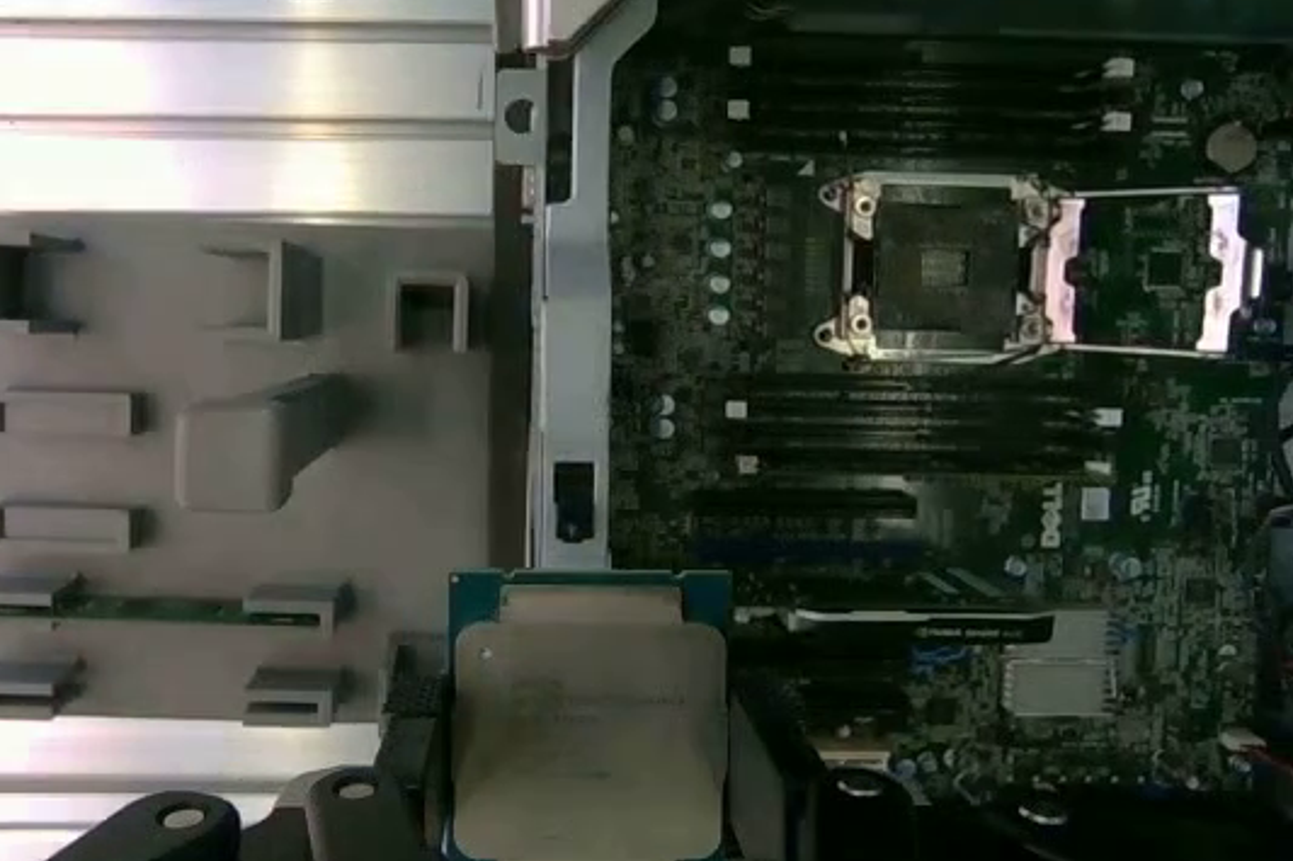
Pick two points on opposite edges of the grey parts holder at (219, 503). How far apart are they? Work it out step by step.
Physical size ≈ 20.7 cm
Opposite edges: (214, 715), (220, 218)
Apparent size = sqrt((220 - 214)^2 + (715 - 218)^2) = 497 px
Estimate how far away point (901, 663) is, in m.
0.39
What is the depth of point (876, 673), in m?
0.39
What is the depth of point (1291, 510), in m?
0.38
